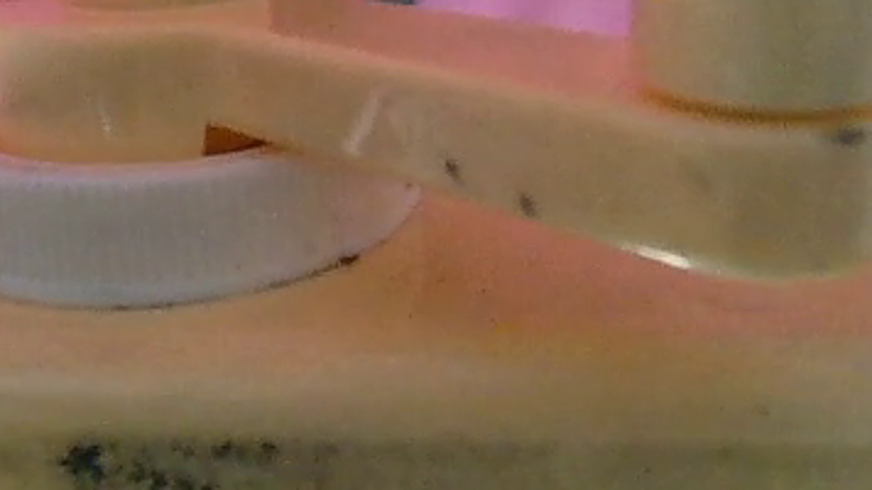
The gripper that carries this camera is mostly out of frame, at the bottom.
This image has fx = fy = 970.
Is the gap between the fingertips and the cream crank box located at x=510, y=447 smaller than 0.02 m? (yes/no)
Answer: No
